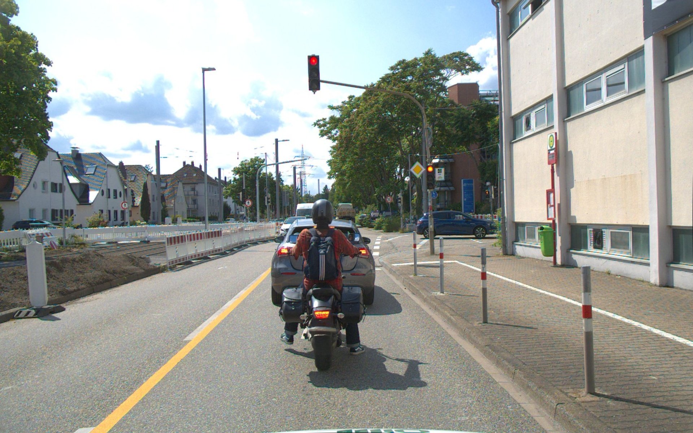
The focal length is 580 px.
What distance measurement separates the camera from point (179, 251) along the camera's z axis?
2001 cm

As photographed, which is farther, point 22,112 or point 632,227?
point 22,112

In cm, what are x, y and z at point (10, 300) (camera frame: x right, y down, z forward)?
(-603, 146, 1029)

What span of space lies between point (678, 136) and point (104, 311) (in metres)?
10.4

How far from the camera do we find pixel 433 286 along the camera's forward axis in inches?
452

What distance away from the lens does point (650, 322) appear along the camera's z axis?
23.7 ft

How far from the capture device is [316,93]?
19.8m

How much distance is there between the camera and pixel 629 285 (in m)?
10.5

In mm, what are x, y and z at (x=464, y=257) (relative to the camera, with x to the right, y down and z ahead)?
(3569, 1344, 18499)

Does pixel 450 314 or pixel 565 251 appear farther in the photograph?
pixel 565 251

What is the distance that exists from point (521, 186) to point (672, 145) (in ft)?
26.0

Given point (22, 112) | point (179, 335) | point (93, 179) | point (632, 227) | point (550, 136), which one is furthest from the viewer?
point (93, 179)

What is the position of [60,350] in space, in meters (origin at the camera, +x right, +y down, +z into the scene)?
(-3.46, 1.56, 6.92)

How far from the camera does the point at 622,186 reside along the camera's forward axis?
11.9m

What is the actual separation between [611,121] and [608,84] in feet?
9.73

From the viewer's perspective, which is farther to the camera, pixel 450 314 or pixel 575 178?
pixel 575 178

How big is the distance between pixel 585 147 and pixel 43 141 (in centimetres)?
2578

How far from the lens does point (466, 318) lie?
8135mm

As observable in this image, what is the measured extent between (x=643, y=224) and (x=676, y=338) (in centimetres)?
552

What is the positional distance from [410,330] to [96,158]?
7939 centimetres

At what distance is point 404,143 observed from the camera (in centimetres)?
5997

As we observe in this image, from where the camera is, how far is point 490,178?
47609mm

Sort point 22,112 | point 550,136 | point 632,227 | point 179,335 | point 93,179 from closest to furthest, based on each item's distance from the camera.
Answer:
point 179,335
point 632,227
point 550,136
point 22,112
point 93,179
